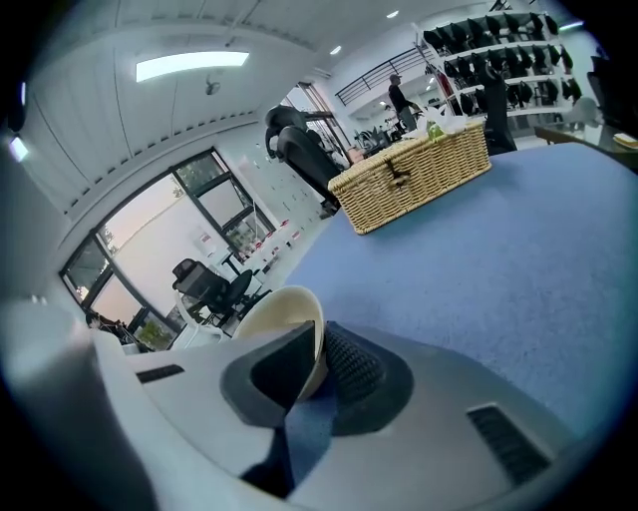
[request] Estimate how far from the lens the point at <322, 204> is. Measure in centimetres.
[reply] Roughly 331.9 centimetres.
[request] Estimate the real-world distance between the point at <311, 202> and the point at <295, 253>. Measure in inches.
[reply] Roughly 48.8 inches.
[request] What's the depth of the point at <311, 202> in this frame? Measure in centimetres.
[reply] Roughly 313.0 centimetres.
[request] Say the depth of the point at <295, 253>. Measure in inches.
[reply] Roughly 101.2 inches.
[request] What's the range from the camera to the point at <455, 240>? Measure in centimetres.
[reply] Roughly 14.4 centimetres.
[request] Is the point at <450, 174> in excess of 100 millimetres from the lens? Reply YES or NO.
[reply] YES.
